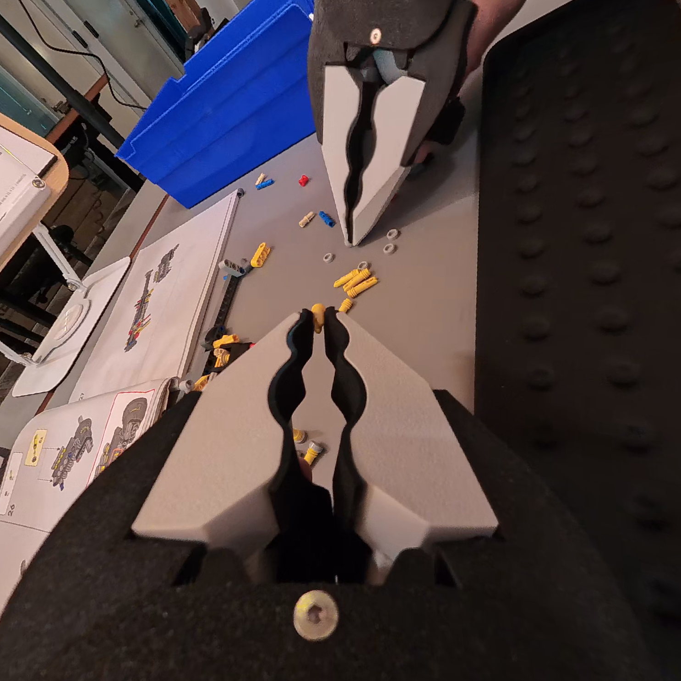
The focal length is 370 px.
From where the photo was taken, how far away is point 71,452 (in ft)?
0.99

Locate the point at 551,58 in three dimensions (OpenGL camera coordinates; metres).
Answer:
(0.127, 0.169, -0.240)

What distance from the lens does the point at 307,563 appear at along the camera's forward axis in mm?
159

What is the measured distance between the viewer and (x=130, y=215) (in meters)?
0.69

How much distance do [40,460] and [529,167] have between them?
431 mm

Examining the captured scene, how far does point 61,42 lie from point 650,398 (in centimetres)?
569.4

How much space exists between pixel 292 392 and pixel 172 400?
224 mm

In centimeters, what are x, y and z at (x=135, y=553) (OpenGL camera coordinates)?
(-3.4, -3.5, -5.7)

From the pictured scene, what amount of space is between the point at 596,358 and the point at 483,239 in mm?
83

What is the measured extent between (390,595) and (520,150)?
0.23m

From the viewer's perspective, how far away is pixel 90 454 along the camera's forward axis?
29.1 cm

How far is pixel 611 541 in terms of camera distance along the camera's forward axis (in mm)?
105

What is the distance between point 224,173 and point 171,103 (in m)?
0.20

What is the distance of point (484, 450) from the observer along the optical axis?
8.0 centimetres

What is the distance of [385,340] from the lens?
21.4 cm

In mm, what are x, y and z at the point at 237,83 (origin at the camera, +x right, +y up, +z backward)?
(-105, 258, -381)

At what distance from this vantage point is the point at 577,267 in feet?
0.51

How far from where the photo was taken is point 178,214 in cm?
54.2
